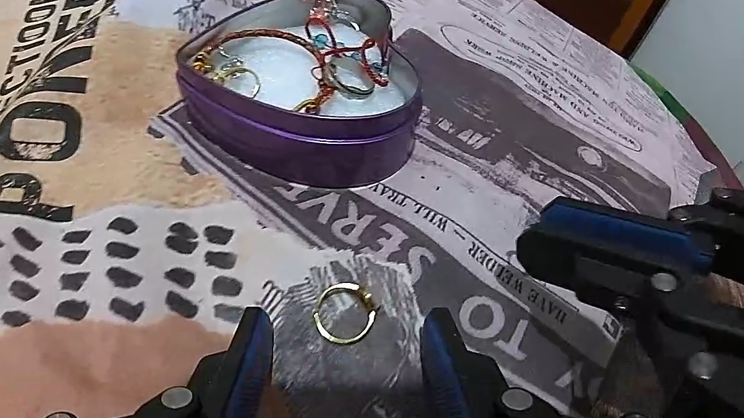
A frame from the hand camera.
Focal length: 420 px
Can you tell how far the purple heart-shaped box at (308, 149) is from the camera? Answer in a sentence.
In this image, the depth of the purple heart-shaped box at (308, 149) is roughly 14.4 cm.
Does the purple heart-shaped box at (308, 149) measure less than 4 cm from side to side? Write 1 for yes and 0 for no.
0
